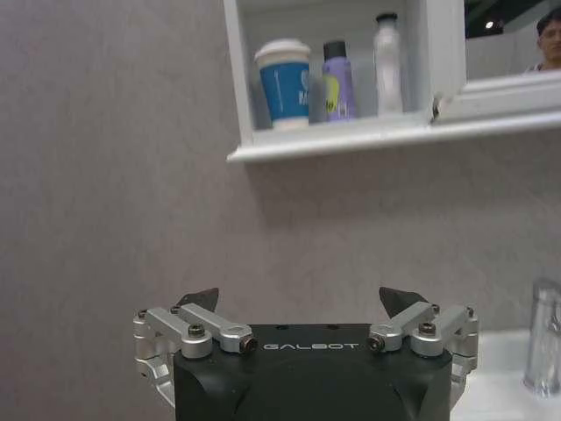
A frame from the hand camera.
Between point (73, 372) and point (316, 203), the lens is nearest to point (316, 203).
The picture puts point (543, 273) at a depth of 62cm.
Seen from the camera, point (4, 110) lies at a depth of 65cm.
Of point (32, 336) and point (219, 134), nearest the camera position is point (219, 134).
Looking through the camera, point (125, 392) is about 72cm away.
